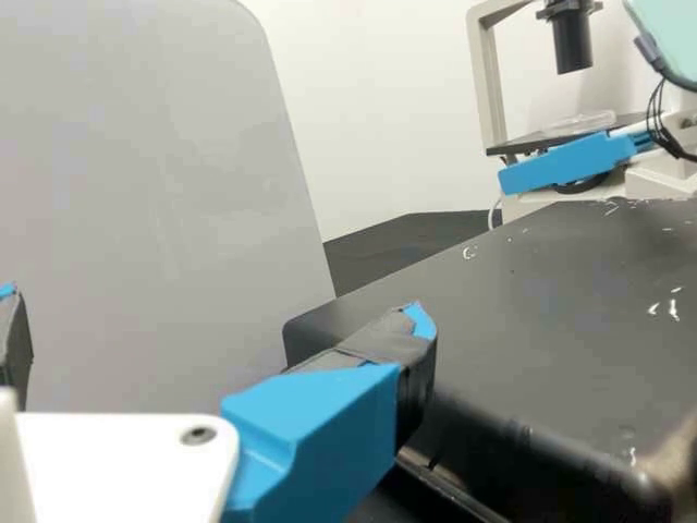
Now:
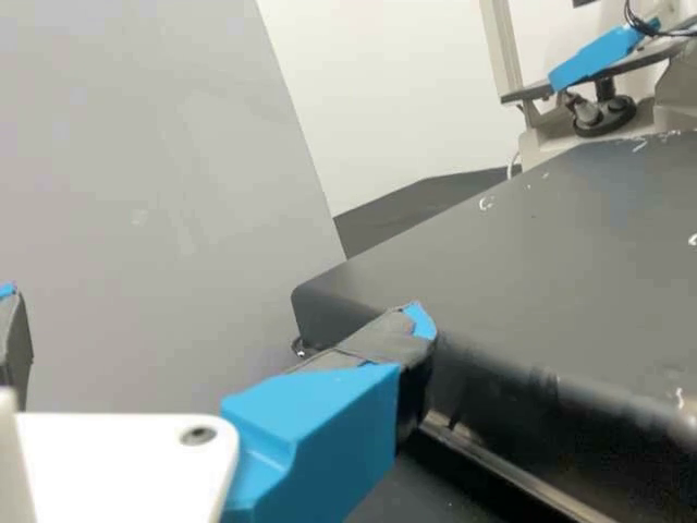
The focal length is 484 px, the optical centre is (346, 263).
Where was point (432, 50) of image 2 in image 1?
[424, 95]
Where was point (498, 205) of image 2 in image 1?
[481, 255]
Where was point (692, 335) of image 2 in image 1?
[646, 399]
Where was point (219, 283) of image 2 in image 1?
[215, 313]
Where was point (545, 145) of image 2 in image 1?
[524, 196]
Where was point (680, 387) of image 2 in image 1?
[633, 446]
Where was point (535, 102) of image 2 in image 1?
[517, 156]
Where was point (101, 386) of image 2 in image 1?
[95, 407]
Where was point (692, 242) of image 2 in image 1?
[651, 311]
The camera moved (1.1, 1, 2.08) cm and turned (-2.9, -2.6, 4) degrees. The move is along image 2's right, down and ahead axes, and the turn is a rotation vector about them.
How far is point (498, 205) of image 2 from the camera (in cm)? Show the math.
Match in image 1: (481, 255)
Lens distortion: small
With the camera's turn undone = (481, 255) rotated by (2.9, 2.6, -4) degrees = (504, 220)
Disparity in y = 220 − 205 = 15 px
Pixels from centre = 220 − 263 = -43 px
Depth = (focal length × move down − pixels from centre × move ahead) ÷ disparity = (484 × 1 − (-43) × 2.08) ÷ 15 = (484 − (-89.44)) ÷ 15 = 573.44 ÷ 15 = 38.2 cm
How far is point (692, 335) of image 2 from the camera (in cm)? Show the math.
Match in image 1: (646, 399)
Lens distortion: too large to triangulate
Depth ≈ 16.5 cm
